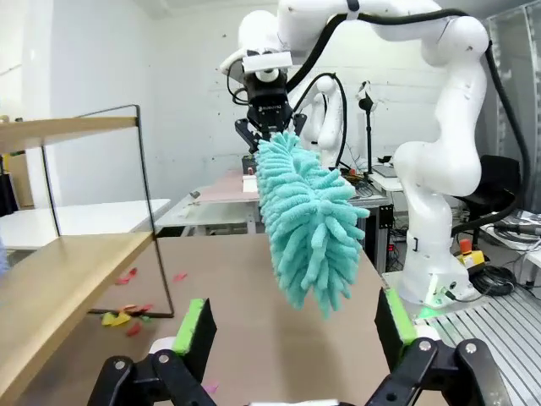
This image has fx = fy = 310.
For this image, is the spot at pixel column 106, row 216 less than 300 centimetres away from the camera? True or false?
true
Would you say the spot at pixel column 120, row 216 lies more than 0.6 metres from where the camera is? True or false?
true
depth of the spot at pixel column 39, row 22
The spot at pixel column 39, row 22 sits about 123.6 centimetres away.
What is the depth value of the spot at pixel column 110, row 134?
Estimated at 226.5 centimetres.
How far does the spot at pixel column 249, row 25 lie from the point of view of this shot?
Estimated at 53.3 centimetres.
